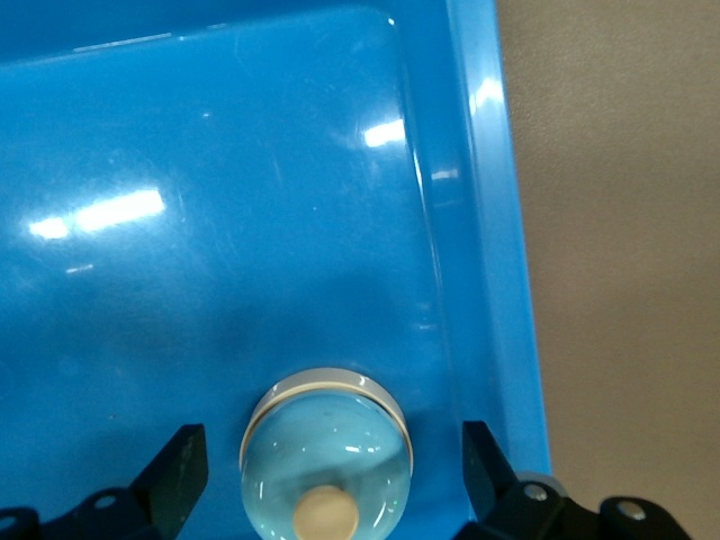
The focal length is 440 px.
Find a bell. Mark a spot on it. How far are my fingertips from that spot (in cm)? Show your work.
Where the fingertips would meet: pixel (333, 430), depth: about 16.4 cm
Bell: pixel (327, 444), depth: about 13.9 cm
Forward = object depth - fingertip depth = 13.9 - 16.4 = -2.5 cm
Right of the fingertips: about 0.0 cm
Down from the fingertips: about -0.4 cm
Total distance = sqrt(forward^2 + right^2 + down^2) = sqrt((-2.5)^2 + 0.0^2 + (-0.4)^2) = 2.5 cm
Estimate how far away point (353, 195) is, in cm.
15.8
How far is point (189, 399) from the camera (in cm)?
16.8
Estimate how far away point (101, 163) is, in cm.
15.4
